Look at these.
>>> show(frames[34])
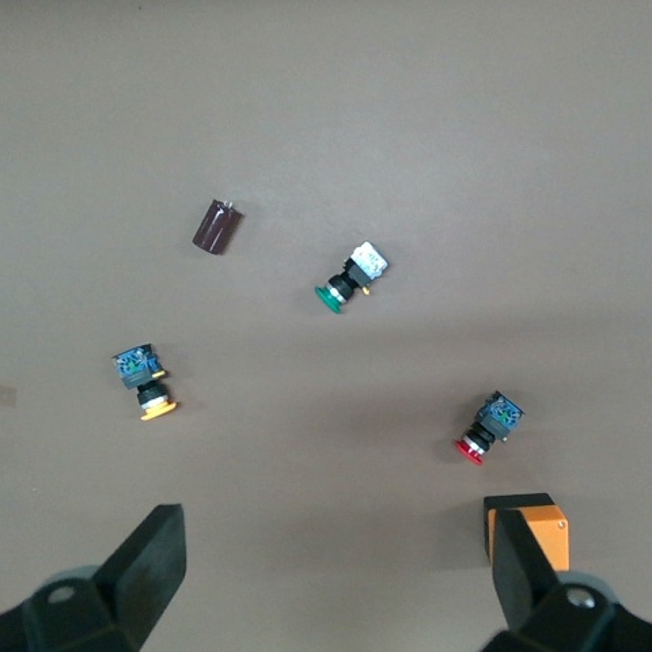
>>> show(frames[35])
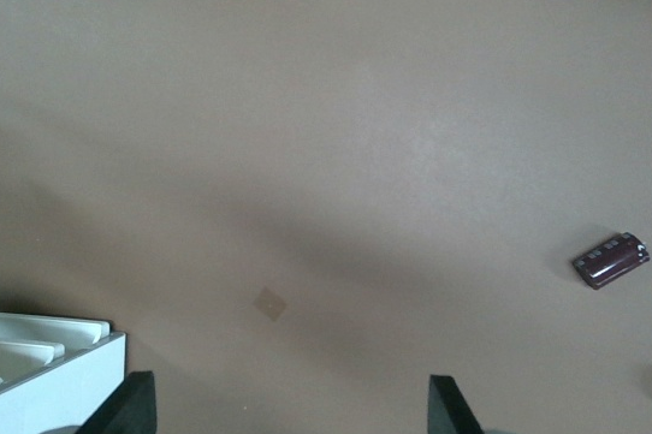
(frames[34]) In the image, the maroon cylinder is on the left.
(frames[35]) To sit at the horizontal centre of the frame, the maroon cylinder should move left.
